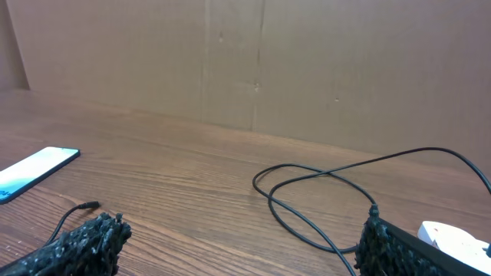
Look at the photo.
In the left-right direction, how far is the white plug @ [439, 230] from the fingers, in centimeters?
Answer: 26.1 centimeters right.
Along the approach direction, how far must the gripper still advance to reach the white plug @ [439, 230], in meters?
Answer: About 0.178 meters.
